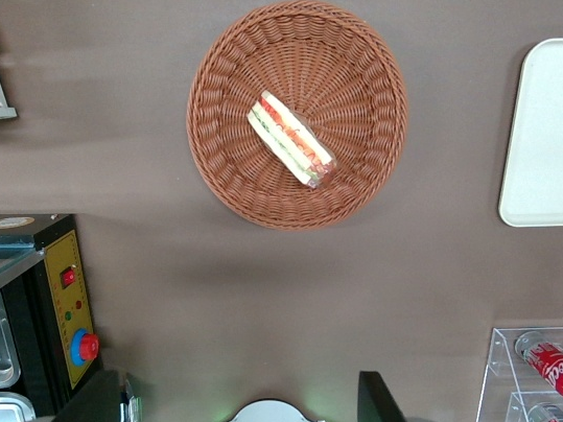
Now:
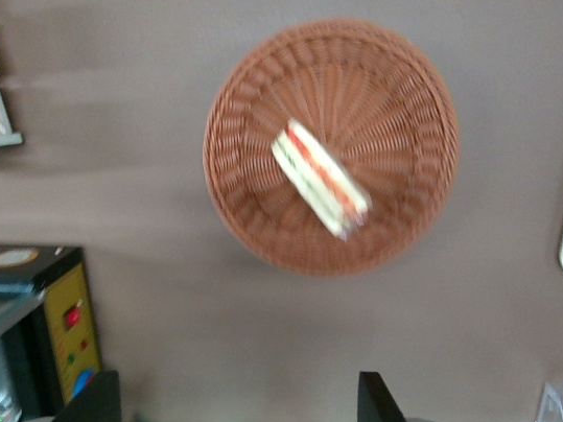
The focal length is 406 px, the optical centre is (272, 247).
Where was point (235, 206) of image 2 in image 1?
[217, 169]
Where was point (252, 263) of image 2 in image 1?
[232, 224]
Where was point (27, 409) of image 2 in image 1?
[28, 366]
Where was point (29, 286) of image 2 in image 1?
[31, 242]
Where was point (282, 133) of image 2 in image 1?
[256, 102]
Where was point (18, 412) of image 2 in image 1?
[18, 370]
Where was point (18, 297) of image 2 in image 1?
[20, 252]
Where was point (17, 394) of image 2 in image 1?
[17, 351]
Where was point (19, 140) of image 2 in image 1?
[14, 114]
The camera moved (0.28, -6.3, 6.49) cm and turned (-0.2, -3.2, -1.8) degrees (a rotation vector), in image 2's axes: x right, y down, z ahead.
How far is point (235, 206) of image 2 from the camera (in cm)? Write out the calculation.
Same point in image 1: (217, 169)
Lens distortion: small
Corrected for the turn = (217, 169) rotated by (0.2, 3.2, 1.8) degrees = (242, 167)
Parallax in y = 167 − 206 = -39 px
Pixels from centre = 167 − 247 = -80 px
Depth = (focal length × move down − pixels from centre × move ahead) / parallax = (406 × (-6.3) − (-80) × 6.49) / (-39) = (-2557.8 − (-519.2)) / (-39) = -2038.6 / (-39) = 52.3 cm
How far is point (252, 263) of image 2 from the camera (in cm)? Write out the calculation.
Same point in image 1: (232, 224)
Lens distortion: small
Corrected for the turn = (232, 224) rotated by (0.2, 3.2, 1.8) degrees = (256, 222)
Parallax in y = 222 − 263 = -41 px
Pixels from centre = 222 − 247 = -25 px
Depth = (focal length × move down − pixels from centre × move ahead) / parallax = (406 × (-6.3) − (-25) × 6.49) / (-41) = (-2557.8 − (-162.25)) / (-41) = -2395.55 / (-41) = 58.4 cm
